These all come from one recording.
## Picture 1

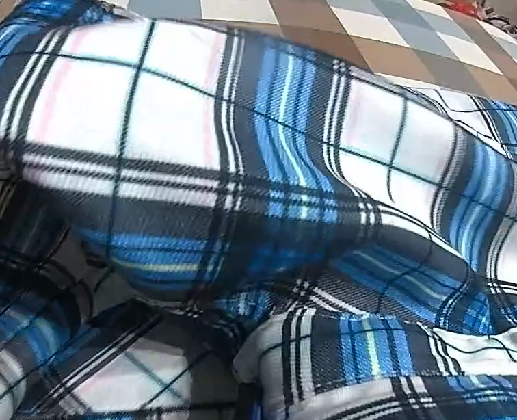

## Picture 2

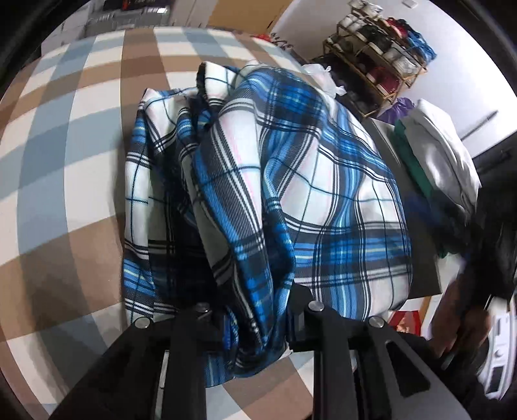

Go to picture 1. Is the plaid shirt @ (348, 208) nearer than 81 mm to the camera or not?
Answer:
no
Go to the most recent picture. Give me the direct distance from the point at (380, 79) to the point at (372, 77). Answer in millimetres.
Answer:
58 mm
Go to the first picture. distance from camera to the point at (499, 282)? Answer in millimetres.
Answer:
I'd say 153 mm.
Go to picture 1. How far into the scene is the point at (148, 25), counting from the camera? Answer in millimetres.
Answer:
114 mm or so.
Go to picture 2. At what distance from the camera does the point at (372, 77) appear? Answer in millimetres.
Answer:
Maybe 874 mm.
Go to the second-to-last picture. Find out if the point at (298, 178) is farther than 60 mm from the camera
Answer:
yes
